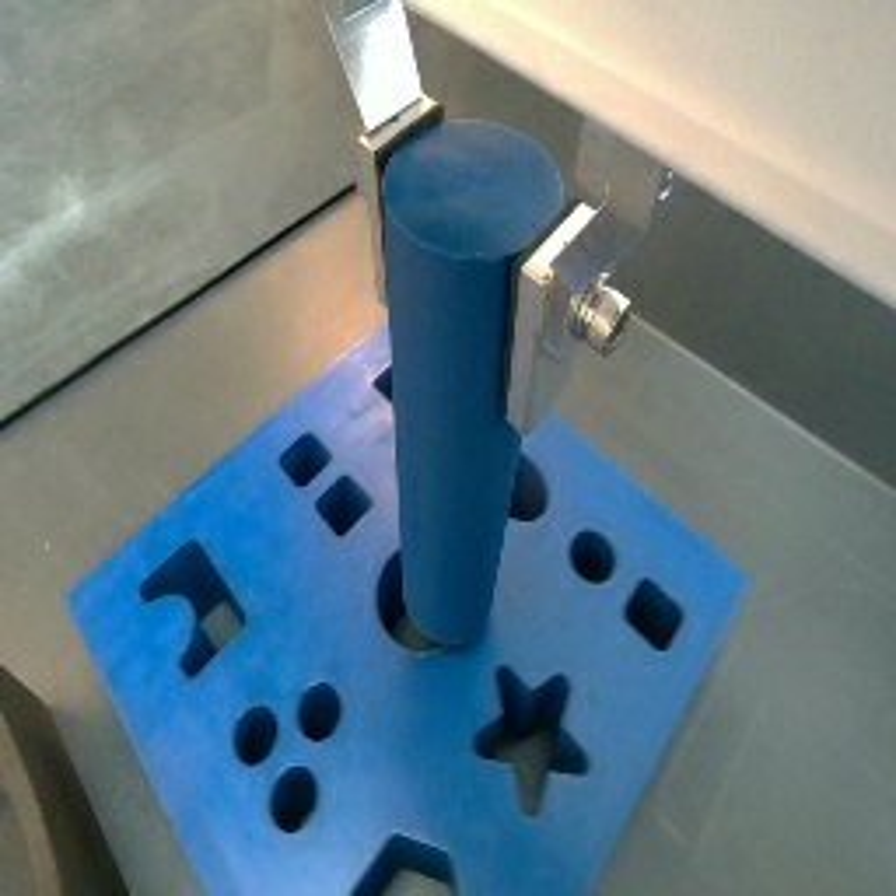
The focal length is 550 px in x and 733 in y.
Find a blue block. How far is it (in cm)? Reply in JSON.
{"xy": [243, 645], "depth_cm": 24.0}
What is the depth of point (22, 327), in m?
0.38
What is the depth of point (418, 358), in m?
0.12
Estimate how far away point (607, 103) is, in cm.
8.2
